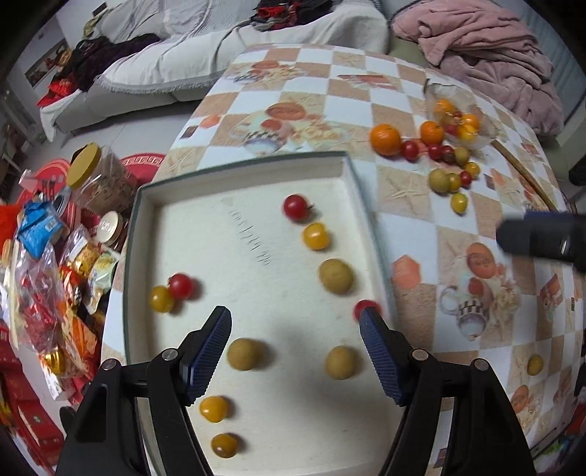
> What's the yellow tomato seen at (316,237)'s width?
20 millimeters.
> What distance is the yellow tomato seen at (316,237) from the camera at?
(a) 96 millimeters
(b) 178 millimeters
b
